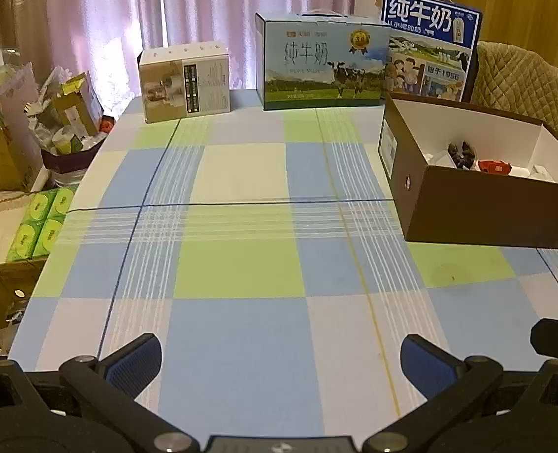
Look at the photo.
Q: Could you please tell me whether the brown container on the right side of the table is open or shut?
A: Open at the top
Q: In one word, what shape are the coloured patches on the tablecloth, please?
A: Rectangular
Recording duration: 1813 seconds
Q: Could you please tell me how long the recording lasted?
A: The recording lasted 1813 seconds.
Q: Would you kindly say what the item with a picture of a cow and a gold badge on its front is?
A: It is a milk carton box.
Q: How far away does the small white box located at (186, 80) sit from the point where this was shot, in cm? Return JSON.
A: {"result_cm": 68.7}
